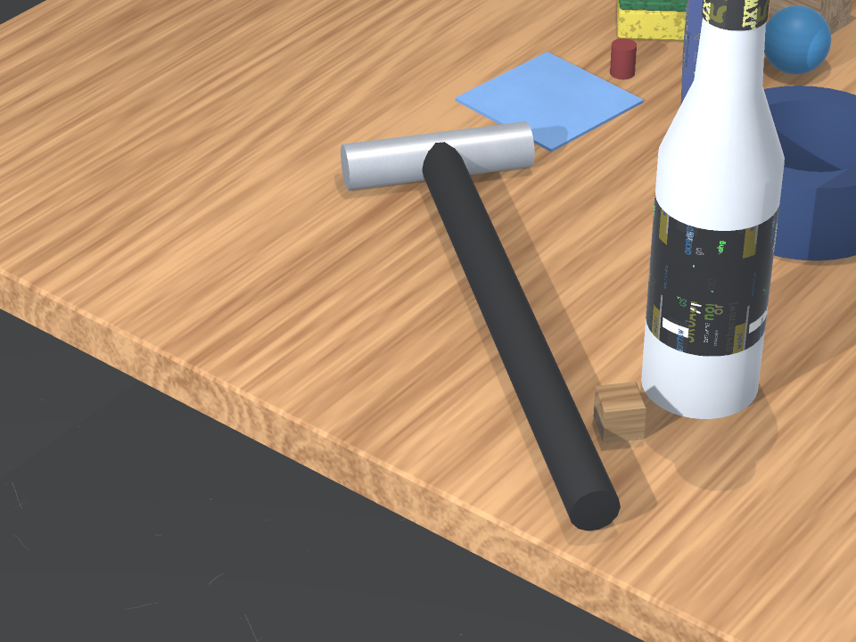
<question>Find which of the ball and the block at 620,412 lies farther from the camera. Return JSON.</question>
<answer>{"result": "ball"}</answer>
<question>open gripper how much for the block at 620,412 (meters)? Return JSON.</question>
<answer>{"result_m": 0.03}</answer>
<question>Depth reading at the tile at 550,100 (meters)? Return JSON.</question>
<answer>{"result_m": 1.35}</answer>
